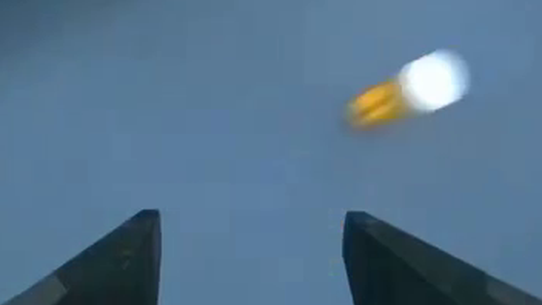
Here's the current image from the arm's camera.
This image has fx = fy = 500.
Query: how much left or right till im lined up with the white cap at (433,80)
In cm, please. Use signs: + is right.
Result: 9.7
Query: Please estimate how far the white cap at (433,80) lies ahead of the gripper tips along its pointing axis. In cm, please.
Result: 13.9
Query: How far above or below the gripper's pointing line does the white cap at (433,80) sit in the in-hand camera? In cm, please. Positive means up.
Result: 0.3
